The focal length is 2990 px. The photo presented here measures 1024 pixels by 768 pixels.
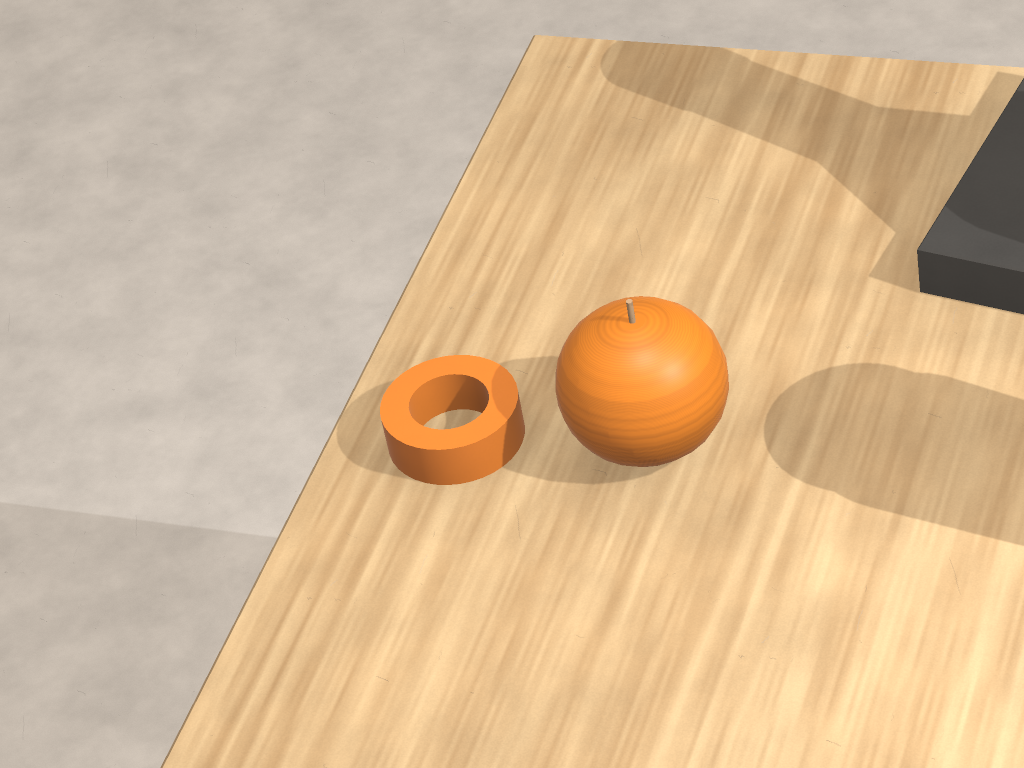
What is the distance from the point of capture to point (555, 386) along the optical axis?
45.12 inches

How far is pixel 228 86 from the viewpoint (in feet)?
9.403

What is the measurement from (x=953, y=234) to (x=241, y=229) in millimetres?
1559

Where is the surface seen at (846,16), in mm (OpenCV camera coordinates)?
(314, -345, 2803)

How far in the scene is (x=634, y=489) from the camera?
114.9 cm

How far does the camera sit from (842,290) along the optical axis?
3.995ft

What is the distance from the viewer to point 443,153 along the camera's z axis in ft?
8.977

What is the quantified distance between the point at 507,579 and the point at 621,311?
11.0cm

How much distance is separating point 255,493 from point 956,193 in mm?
1288

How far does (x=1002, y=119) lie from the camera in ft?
4.092

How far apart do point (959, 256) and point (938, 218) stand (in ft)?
0.084

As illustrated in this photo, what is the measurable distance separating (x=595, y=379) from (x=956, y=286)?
170 mm

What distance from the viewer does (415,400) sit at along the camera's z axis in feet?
3.882

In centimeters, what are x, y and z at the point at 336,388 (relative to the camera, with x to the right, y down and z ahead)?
(-14.8, 0.4, 251.4)

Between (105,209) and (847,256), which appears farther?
(105,209)

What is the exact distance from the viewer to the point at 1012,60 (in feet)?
8.907

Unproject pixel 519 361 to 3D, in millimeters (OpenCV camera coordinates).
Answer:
(3, -9, 1214)

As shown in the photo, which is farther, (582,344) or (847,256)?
(847,256)

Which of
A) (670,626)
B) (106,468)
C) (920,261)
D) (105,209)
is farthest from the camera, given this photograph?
(105,209)

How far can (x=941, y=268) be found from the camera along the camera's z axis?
47.03 inches

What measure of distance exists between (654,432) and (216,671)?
7.32 inches

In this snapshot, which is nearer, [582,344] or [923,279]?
[582,344]

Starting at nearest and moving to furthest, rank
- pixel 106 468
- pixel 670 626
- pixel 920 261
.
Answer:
pixel 670 626 < pixel 920 261 < pixel 106 468
